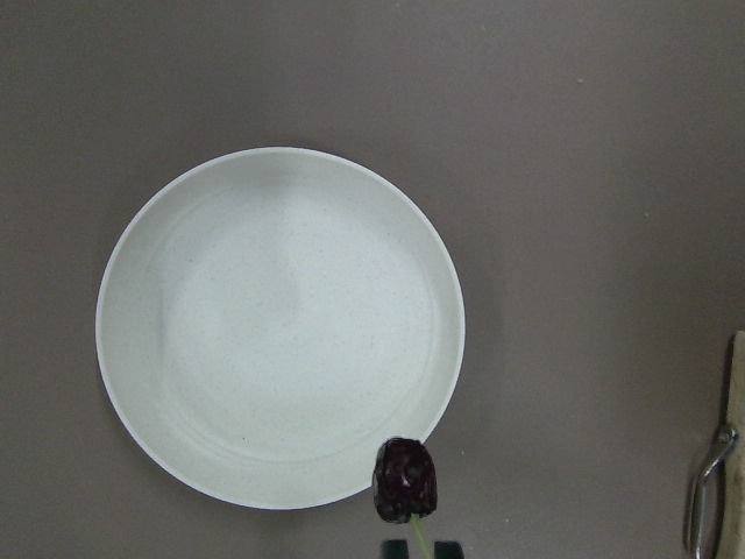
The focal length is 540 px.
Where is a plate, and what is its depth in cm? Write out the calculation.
Position in the image: (281, 328)
Edges: (139, 443), (417, 210)
Size in the image = √((417 - 139)² + (443 - 210)²) = 363 px
Actual size ≈ 18.7 cm
Depth = focal length × actual size / size in the image = 540 × 18.7 / 363 = 27.8 cm
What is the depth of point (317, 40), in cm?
30.2
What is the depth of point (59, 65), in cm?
29.0
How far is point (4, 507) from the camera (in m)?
0.30
